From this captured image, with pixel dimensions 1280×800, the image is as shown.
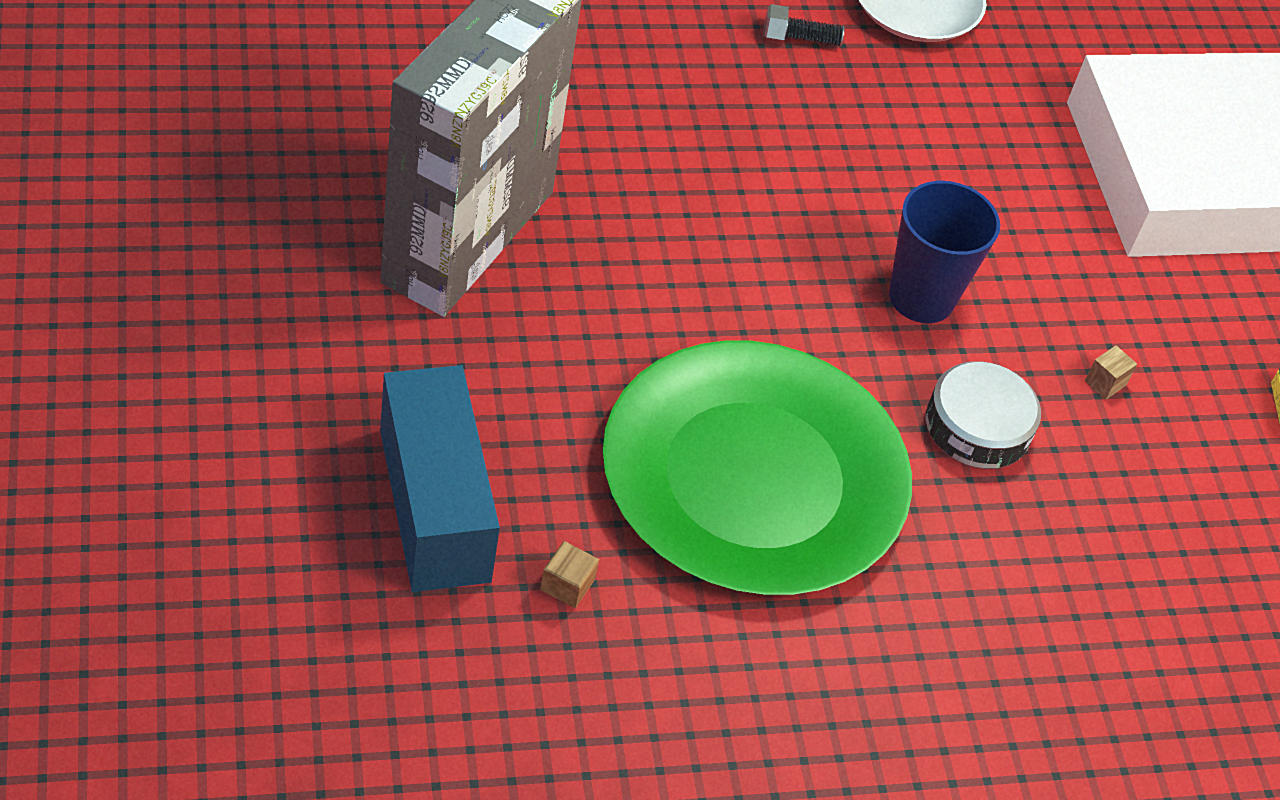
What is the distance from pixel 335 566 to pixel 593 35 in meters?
0.606

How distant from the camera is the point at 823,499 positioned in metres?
1.595

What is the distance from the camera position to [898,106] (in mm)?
1878

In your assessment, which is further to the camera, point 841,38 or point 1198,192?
point 841,38

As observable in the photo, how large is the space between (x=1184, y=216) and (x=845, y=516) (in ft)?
1.403

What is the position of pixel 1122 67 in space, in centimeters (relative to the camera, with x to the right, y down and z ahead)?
(42.4, -29.2, 186.1)

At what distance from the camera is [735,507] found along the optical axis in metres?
1.580

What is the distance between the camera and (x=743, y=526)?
1570mm

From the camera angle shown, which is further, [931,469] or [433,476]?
[931,469]

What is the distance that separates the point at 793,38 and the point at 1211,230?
1.344 ft

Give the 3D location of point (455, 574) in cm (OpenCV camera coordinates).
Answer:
(-13.0, 12.3, 149.5)

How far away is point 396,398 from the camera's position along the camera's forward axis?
1.516m

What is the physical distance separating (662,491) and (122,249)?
0.468m

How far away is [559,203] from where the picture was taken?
175.0cm

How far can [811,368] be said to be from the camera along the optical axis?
165.6cm

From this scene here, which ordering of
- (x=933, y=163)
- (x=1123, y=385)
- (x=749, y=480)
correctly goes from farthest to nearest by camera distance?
(x=933, y=163), (x=1123, y=385), (x=749, y=480)

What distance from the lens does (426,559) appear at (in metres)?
1.471
